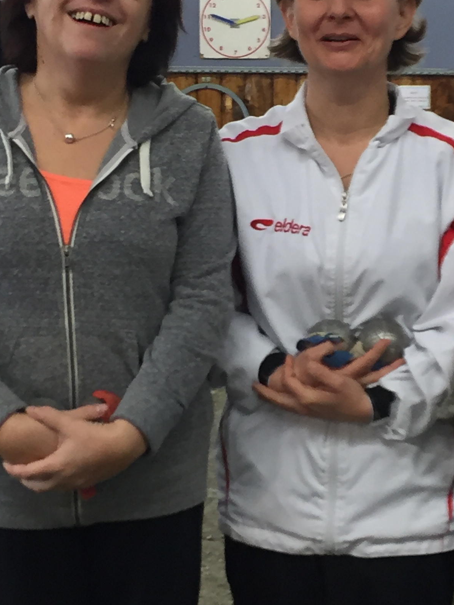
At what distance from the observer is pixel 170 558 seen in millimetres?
1600

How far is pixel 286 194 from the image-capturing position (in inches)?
63.6

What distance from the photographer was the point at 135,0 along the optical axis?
1.53 m

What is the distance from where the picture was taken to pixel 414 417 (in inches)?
61.0

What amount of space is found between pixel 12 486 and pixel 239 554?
14.3 inches

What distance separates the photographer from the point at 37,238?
1.48 metres

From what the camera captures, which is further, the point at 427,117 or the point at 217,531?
the point at 217,531

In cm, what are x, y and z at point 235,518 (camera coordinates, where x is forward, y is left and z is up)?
(165, -1, -32)

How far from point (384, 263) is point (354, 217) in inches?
3.1

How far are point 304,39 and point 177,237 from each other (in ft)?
1.16

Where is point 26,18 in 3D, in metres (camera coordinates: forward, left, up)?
(1.61, 0.29, 0.40)

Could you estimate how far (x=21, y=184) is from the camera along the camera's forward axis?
4.92 ft

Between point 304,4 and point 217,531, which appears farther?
point 217,531

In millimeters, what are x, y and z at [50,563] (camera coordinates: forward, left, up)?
(1557, 244, -362)

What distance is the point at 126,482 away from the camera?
155 cm

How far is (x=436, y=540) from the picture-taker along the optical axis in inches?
62.3

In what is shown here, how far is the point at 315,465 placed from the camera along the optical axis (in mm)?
1596

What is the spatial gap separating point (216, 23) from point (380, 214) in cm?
703

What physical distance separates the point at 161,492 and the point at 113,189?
0.43 meters

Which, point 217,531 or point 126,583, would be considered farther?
point 217,531

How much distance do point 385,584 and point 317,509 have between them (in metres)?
0.14
